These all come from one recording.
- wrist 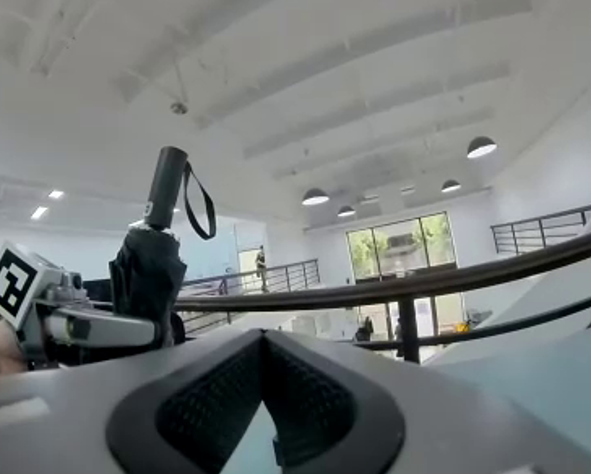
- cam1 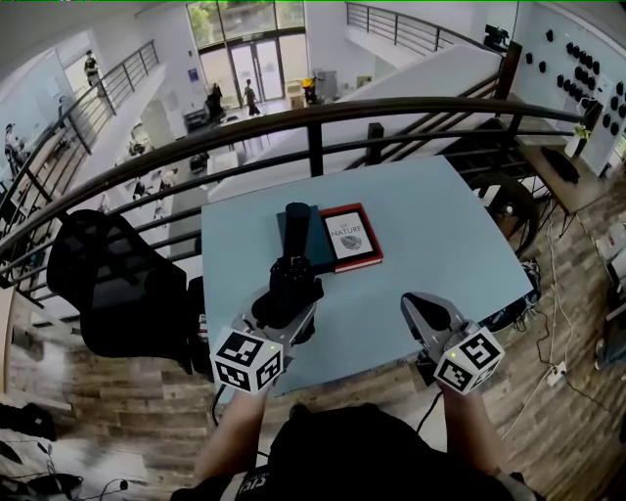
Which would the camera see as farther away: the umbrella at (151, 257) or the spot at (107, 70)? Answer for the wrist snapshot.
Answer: spot at (107, 70)
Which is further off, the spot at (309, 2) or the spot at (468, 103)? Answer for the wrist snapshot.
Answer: spot at (468, 103)
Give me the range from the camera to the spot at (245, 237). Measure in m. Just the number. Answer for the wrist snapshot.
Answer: 6.20
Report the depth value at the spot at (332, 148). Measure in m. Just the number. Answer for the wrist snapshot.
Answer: 5.29
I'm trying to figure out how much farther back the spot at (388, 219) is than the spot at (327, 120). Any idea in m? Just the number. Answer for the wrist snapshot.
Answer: 2.87
